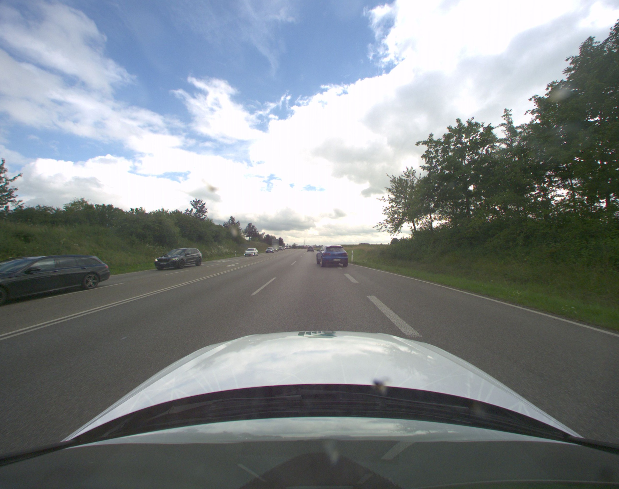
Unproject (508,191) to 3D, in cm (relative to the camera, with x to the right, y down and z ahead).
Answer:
(1135, -296, 1349)

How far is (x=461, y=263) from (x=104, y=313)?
619 inches

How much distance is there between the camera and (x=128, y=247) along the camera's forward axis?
74.9 ft

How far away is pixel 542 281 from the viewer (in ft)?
28.7

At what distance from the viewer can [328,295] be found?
7.12 metres

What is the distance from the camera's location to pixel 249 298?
264 inches

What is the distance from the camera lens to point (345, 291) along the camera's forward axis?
752 centimetres

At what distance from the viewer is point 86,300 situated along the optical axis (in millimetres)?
7471

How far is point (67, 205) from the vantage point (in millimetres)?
26325

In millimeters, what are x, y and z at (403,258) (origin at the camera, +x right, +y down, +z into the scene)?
(7209, 1246, 18683)

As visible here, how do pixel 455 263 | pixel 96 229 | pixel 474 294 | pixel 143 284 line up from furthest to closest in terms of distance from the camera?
pixel 96 229 → pixel 455 263 → pixel 143 284 → pixel 474 294

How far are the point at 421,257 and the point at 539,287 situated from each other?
339 inches

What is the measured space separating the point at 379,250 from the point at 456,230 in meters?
8.46

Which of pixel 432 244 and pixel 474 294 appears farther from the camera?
pixel 432 244

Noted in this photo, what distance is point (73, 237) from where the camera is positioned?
19.6 m

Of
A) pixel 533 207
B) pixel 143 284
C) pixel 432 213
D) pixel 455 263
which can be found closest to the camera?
pixel 143 284

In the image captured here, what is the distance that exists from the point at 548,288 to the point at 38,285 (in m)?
17.7

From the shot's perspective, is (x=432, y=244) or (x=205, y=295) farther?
(x=432, y=244)

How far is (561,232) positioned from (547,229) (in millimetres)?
736

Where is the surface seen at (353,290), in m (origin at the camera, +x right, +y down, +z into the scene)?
(1.32, 1.55, 7.65)

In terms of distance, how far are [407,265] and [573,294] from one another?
9.62 metres

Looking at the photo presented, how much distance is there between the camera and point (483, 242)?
548 inches

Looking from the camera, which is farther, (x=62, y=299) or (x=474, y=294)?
(x=62, y=299)
